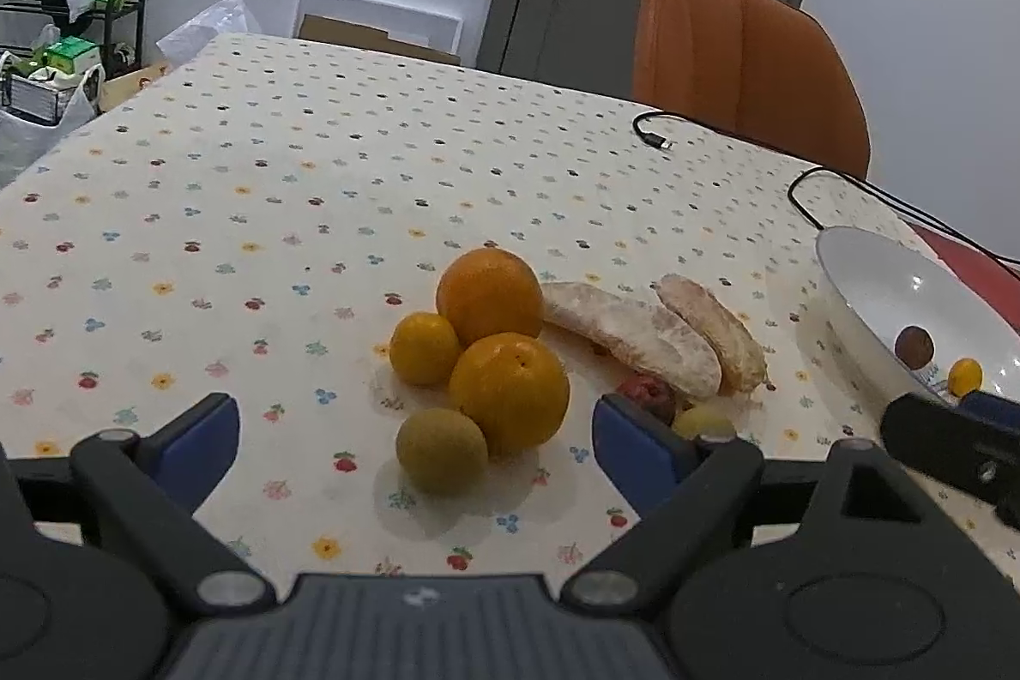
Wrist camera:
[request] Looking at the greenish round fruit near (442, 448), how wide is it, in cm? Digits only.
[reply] 2.8
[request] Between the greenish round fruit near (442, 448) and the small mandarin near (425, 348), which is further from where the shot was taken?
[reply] small mandarin
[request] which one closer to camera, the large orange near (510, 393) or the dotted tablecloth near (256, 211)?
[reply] large orange
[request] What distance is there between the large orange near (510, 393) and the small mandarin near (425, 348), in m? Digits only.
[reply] 0.038
